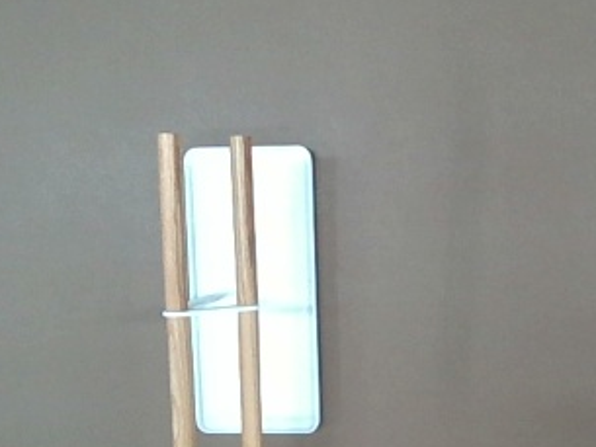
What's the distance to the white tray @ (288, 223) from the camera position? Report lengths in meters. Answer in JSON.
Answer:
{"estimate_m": 0.641}
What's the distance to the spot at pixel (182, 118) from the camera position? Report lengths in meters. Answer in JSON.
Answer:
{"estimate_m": 0.668}
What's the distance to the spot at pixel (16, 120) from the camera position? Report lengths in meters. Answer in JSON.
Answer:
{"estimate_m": 0.699}
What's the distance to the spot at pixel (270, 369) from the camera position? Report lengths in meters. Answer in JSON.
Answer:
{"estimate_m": 0.645}
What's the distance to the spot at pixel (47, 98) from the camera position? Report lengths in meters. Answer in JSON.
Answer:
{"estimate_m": 0.693}
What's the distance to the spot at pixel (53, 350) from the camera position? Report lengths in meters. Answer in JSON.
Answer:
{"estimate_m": 0.692}
